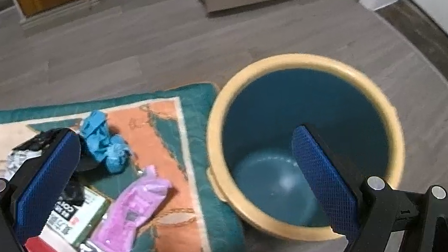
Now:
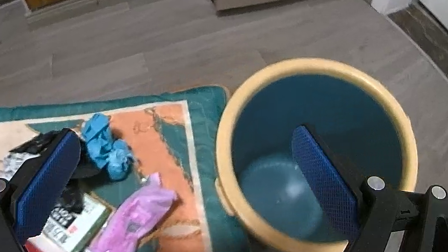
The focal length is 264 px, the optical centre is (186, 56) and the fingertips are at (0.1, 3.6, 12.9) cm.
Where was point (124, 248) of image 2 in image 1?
[124, 237]
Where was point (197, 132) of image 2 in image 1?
[189, 126]
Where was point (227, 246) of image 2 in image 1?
[221, 232]
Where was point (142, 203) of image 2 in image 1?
[139, 192]
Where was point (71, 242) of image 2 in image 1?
[73, 234]
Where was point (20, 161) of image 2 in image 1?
[22, 158]
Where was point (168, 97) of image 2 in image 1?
[161, 94]
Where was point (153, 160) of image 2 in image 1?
[148, 154]
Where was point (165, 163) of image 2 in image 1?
[160, 155]
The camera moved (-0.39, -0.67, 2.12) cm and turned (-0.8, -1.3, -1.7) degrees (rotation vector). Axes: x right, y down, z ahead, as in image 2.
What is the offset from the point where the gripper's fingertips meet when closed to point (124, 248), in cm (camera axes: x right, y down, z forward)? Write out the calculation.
Match in image 1: (124, 237)
Lens distortion: too large to triangulate
Depth by eye ≈ 20.7 cm
Right of the camera ≈ -6.2 cm
Down from the camera ≈ 19.4 cm
From the fingertips = (right, down, depth) − fingertips = (-6.2, 19.4, 20.7) − (0.1, 3.6, 12.9) = (-6.3, 15.8, 7.8) cm
Between the fingers? no
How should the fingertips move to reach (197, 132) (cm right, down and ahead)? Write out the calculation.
Match in image 1: (189, 126)
Lens distortion: small
Without the rotation = (189, 126) rotated by (0.8, 1.3, 1.7) degrees = (193, 122)
Parallax in y = 122 − 132 = -10 px
Pixels from centre = 122 − 56 = 66 px
Depth = (focal length × move down − pixels from centre × move ahead) / parallax = (264 × (-0.67) − 66 × 2.12) / (-10) = (-176.88 − 139.92) / (-10) = -316.8 / (-10) = 31.7 cm
Right of the camera ≈ 1.4 cm
Down from the camera ≈ 9.5 cm
From the fingertips = (right, down, depth) − fingertips = (1.4, 9.5, 31.7) − (0.1, 3.6, 12.9) = (1.3, 5.9, 18.8) cm
Between the fingers? no
